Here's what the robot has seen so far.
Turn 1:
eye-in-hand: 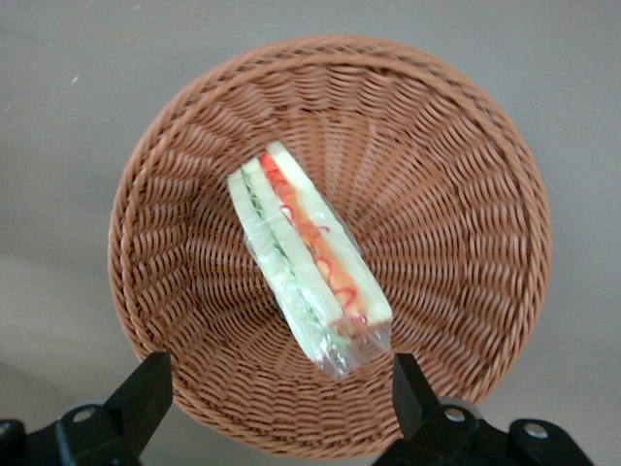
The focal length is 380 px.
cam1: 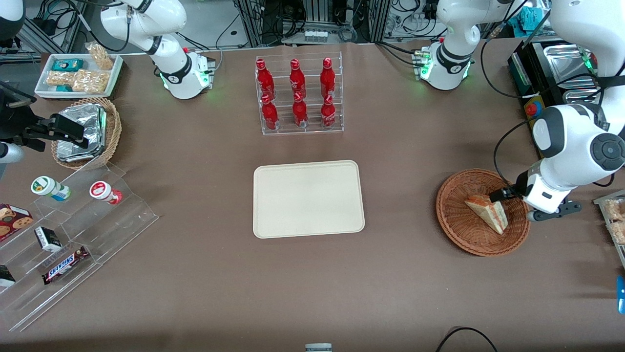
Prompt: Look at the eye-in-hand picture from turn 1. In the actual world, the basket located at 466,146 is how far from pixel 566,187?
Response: I'd say 10.4 centimetres.

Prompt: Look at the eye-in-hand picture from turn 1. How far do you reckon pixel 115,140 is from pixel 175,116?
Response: Approximately 8.8 centimetres.

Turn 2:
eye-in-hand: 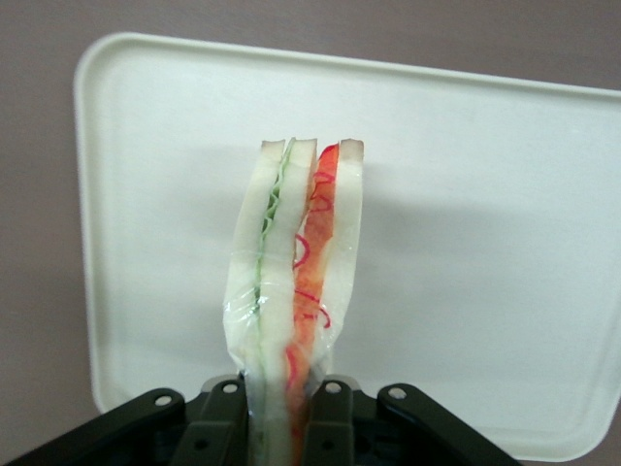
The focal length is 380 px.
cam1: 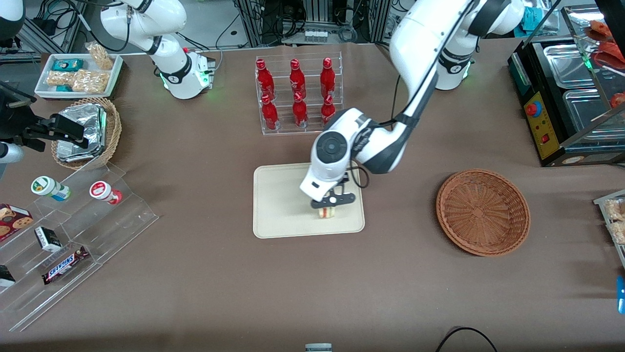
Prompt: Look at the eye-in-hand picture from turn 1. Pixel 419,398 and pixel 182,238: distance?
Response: 22.3 centimetres

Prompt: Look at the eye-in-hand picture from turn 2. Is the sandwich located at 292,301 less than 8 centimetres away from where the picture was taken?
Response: nope

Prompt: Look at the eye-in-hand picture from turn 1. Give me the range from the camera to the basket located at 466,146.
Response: Approximately 24.9 centimetres.

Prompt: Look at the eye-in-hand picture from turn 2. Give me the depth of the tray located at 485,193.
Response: Close to 23.9 centimetres.

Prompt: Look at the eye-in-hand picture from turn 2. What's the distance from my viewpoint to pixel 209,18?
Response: It's about 21.2 centimetres away.

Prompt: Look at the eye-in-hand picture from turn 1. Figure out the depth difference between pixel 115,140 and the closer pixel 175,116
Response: It's 5.8 centimetres deeper.

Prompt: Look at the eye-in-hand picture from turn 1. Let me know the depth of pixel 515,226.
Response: Looks like 25.2 centimetres.

